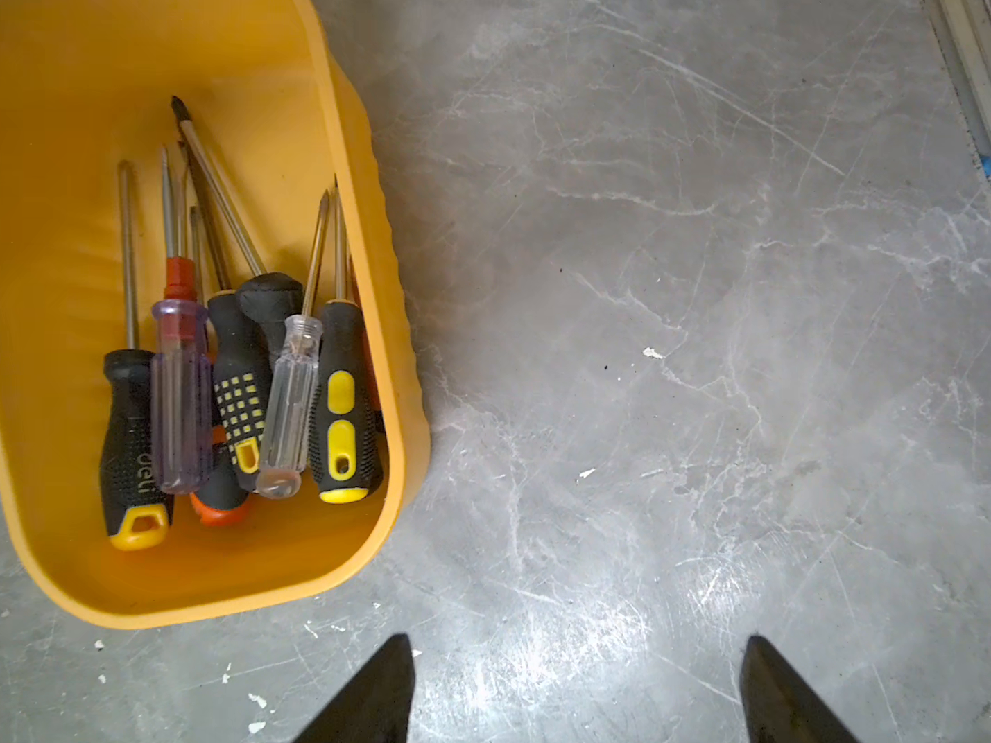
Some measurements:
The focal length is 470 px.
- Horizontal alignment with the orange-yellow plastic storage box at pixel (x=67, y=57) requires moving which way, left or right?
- Left
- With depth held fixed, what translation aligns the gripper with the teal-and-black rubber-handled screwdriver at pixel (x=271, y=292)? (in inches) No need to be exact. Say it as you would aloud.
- Left six inches; up one inch
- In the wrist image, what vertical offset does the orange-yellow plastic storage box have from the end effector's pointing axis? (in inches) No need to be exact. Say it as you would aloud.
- Up five inches
